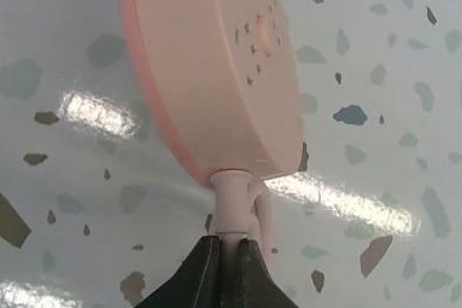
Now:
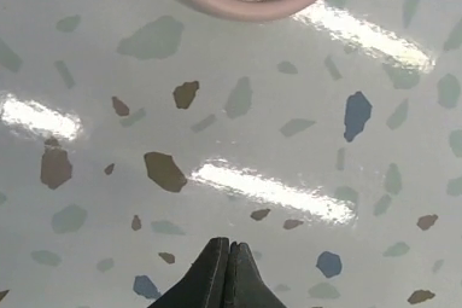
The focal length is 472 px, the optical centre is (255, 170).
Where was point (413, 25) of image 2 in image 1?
out of view
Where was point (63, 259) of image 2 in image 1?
out of view
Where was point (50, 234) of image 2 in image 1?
out of view
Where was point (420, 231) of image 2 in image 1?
out of view
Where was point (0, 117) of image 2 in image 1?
out of view
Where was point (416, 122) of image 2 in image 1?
out of view
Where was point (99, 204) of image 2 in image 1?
out of view
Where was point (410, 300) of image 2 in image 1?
out of view
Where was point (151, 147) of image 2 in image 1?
out of view
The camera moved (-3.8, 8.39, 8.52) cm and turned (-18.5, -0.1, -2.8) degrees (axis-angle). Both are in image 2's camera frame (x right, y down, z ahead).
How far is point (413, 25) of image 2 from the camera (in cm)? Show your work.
Same point in image 1: out of view, so can't triangulate
Estimated depth: about 19.5 cm
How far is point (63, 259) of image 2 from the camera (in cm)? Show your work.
Same point in image 1: out of view, so can't triangulate
Estimated depth: about 19.6 cm
